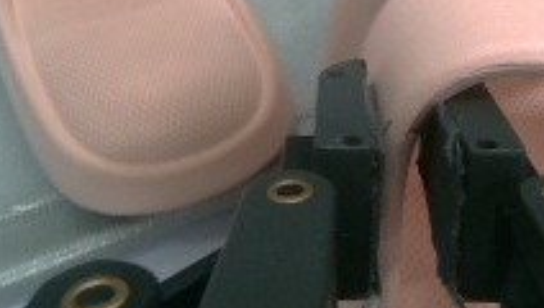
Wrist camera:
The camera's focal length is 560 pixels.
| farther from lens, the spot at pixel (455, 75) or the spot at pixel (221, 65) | The spot at pixel (221, 65) |
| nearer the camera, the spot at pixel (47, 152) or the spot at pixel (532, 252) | The spot at pixel (532, 252) |
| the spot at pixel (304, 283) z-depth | 6 centimetres |
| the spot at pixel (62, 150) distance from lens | 18 centimetres |
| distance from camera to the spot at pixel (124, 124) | 18 centimetres |
